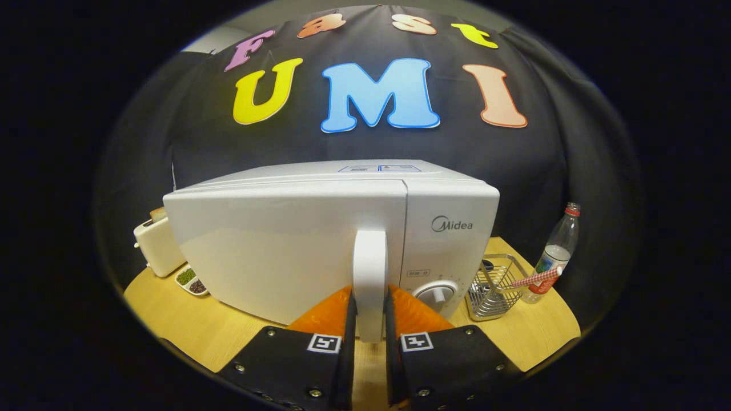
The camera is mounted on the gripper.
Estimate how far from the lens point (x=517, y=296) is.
I'd estimate 7.5in.
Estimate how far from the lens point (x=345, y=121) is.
I'd estimate 18.8in.
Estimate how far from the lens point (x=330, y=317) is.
I'd estimate 3.6in.
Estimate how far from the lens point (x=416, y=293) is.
I'd estimate 5.5in.
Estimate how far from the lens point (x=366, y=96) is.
I'd estimate 17.3in.
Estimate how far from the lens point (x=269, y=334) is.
I'd estimate 2.4in.
